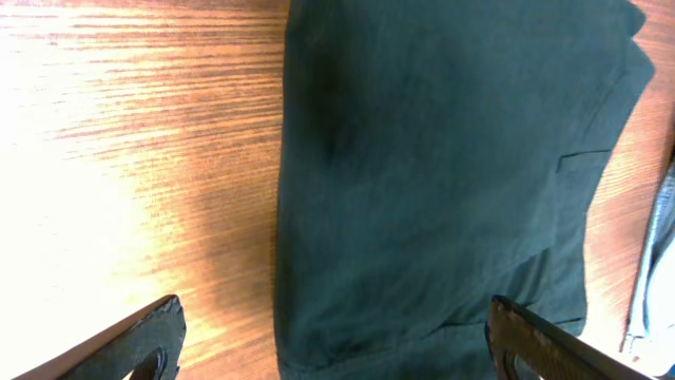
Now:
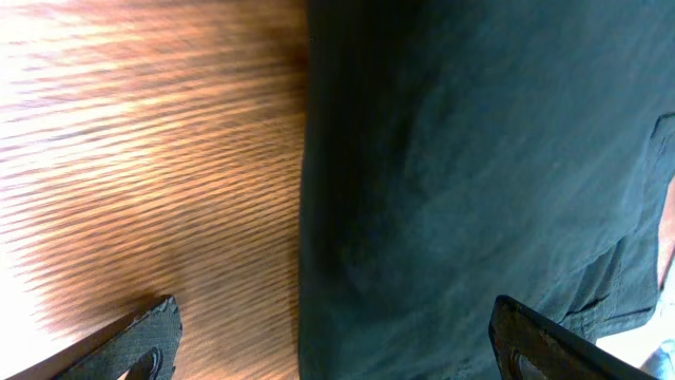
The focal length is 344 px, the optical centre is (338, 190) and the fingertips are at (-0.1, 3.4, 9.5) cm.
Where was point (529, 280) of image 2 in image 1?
[456, 275]
